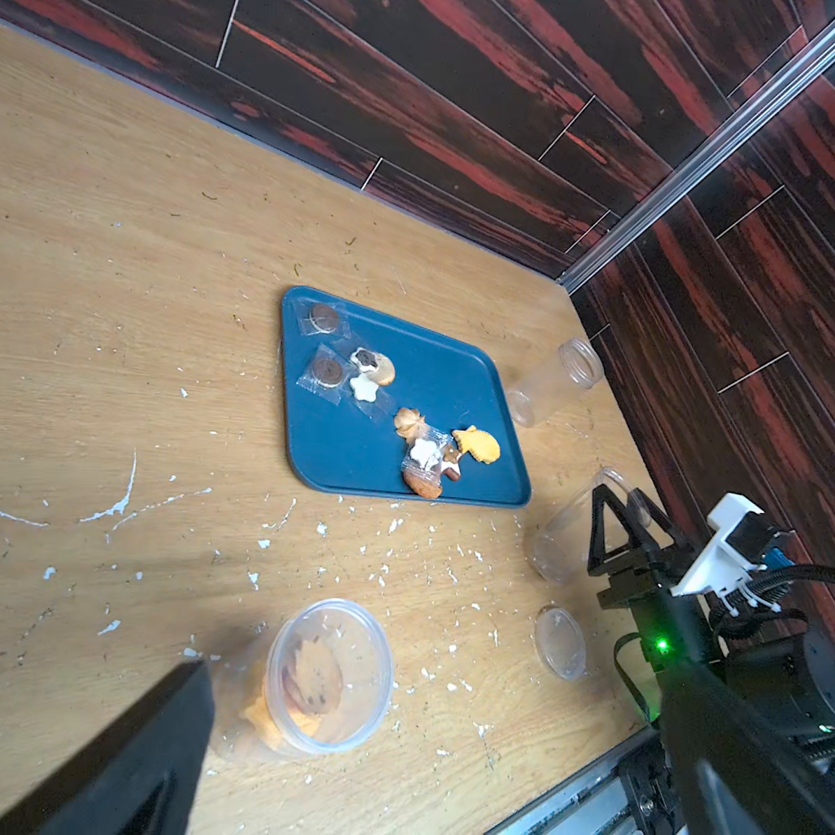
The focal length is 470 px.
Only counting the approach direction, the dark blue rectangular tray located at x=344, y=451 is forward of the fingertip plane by 32.2 cm.
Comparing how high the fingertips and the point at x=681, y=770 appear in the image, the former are higher.
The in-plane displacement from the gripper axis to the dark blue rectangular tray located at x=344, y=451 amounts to 7.9 cm to the left and 13.8 cm down.
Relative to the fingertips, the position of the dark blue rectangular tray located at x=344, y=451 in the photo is higher.
